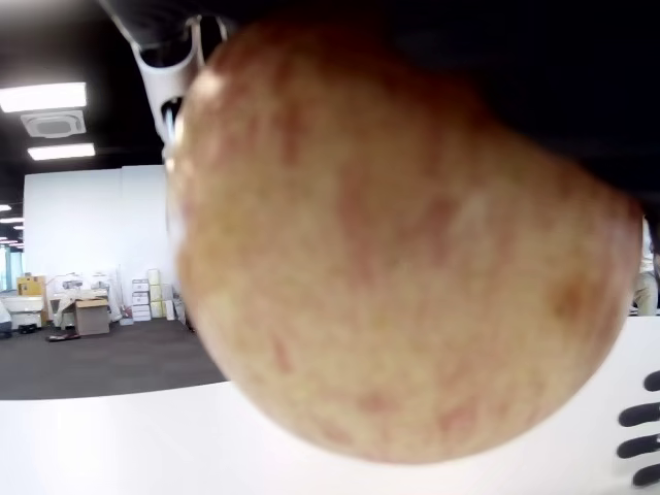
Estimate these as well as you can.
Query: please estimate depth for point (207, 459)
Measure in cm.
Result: 32.9
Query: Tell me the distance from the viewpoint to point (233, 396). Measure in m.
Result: 0.509
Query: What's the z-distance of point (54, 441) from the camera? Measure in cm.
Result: 33.1
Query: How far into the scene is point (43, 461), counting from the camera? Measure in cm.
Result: 28.0
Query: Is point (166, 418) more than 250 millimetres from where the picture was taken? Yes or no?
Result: Yes
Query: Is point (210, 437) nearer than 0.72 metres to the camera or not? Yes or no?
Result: Yes
